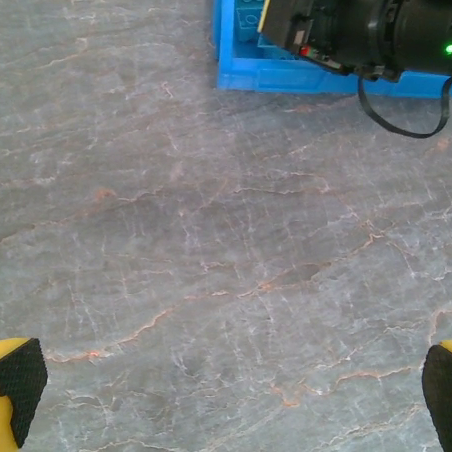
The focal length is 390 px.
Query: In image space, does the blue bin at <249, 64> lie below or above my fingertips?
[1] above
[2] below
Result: 1
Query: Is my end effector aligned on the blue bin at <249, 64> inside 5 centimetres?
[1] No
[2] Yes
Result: 2
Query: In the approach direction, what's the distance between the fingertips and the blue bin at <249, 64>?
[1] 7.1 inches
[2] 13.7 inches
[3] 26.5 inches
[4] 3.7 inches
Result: 2
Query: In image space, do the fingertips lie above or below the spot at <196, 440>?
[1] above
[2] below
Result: 1
